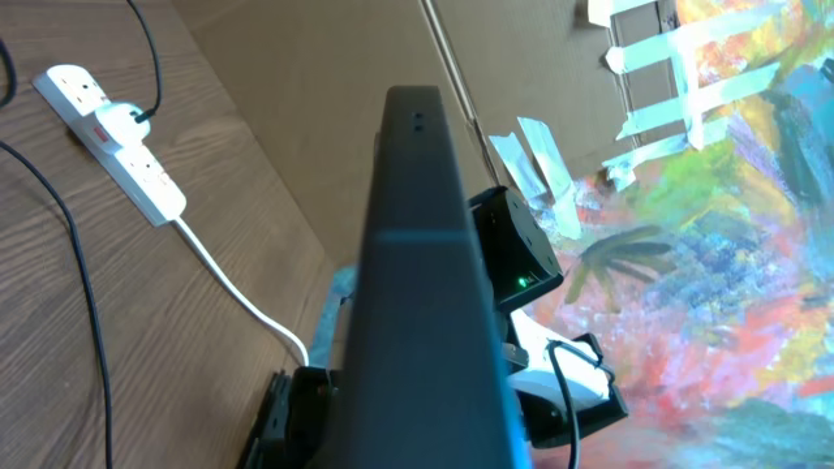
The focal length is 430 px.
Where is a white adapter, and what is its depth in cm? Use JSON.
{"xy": [99, 119], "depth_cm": 46.7}
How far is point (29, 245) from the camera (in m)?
0.40
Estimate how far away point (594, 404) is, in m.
0.44
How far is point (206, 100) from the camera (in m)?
0.78
